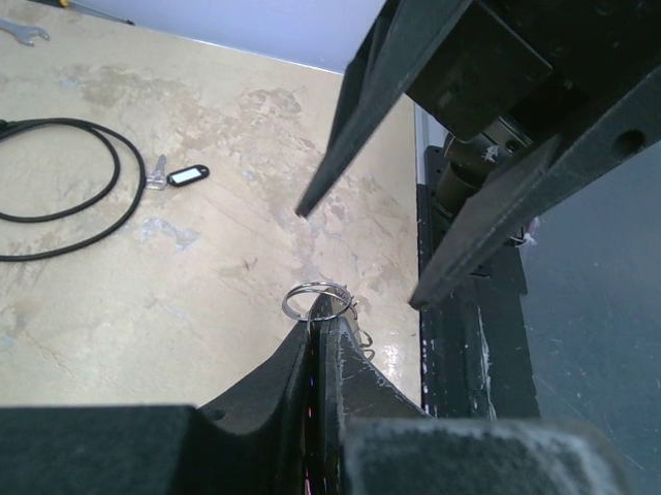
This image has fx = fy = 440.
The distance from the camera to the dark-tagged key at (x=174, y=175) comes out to 0.492 metres.
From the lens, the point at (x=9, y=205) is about 0.439 metres away.
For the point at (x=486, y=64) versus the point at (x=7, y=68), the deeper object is the point at (x=7, y=68).
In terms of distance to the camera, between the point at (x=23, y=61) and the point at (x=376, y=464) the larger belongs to the point at (x=23, y=61).
